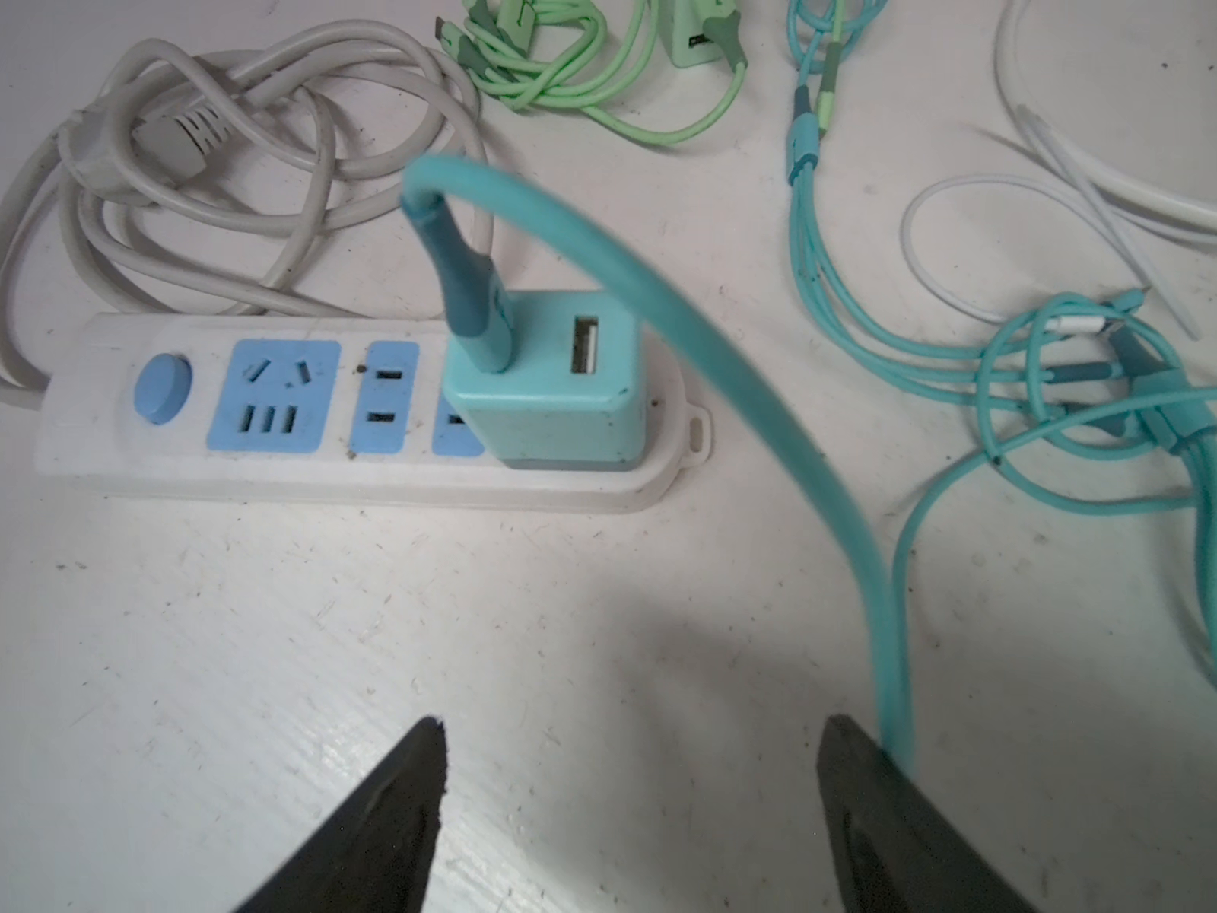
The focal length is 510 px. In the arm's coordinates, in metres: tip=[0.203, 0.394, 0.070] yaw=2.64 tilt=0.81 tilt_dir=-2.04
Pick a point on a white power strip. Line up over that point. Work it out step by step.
White power strip: at (99, 445)
Going straight down, the gripper lands at: (637, 704)
Error right in the image ~ -0.156 m
Error up in the image ~ 0.067 m
Image right, in the arm's axes = (cos(yaw), sin(yaw)) = (cos(2.64), sin(2.64)) = (-0.877, 0.481)
Image up, in the arm's axes = (-sin(yaw), cos(yaw)) = (-0.481, -0.877)
Move = error right * image right + error up * image up = -0.156 * (-0.877, 0.481) + 0.067 * (-0.481, -0.877) = (0.105, -0.134) m
New position = tip + move = (0.203, 0.394) + (0.105, -0.134) = (0.308, 0.260) m
Distance to move = sqrt(0.105**2 + (-0.134)**2) = 0.170 m
Lined up already (within 0.02 m)? 0.170 >= 0.02, so no
